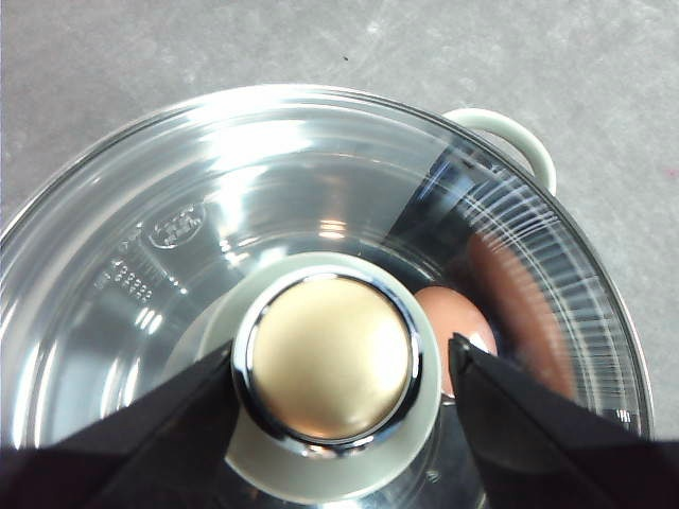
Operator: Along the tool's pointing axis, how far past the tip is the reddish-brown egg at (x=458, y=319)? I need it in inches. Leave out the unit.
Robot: 4.0
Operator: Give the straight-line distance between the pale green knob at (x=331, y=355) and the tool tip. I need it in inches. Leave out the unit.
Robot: 0.6
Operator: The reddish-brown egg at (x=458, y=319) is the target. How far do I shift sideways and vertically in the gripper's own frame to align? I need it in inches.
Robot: right 2.2, then down 1.8
